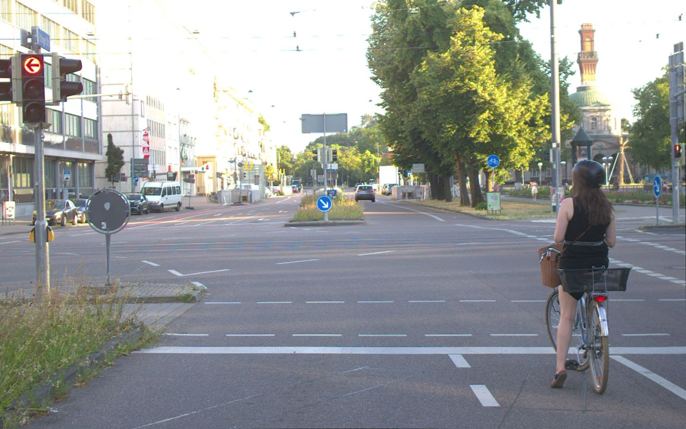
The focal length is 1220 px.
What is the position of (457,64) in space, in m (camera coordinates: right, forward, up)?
(6.36, 66.57, 7.84)

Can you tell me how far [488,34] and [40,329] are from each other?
57877 mm

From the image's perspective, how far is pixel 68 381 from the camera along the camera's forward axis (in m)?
8.77

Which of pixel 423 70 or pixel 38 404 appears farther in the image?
pixel 423 70

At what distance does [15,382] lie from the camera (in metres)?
8.09

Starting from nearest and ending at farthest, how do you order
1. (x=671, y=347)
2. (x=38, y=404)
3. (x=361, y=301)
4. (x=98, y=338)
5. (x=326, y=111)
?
(x=38, y=404)
(x=98, y=338)
(x=671, y=347)
(x=361, y=301)
(x=326, y=111)

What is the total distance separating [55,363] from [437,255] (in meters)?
17.9

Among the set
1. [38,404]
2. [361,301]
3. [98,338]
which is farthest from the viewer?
[361,301]

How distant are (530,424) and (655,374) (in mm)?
2764

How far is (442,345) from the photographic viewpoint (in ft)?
40.2

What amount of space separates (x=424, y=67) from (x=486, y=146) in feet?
43.2

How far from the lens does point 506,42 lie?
7041 cm

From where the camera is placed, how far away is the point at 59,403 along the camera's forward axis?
8.22 metres

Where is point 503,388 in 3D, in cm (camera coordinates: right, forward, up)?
(127, 956, -138)

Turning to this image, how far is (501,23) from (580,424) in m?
65.4

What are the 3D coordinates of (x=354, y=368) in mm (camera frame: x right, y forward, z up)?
(121, 10518, -1351)

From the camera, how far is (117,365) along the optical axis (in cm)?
1005

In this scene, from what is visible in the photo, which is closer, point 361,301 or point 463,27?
point 361,301

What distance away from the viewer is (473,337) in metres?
13.0

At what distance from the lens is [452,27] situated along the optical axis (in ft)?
244

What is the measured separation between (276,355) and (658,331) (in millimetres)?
4601

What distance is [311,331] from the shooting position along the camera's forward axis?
13.6 metres
